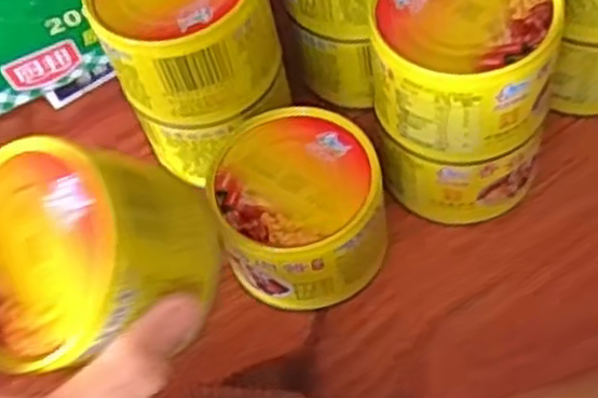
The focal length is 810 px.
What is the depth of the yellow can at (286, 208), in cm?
35.2
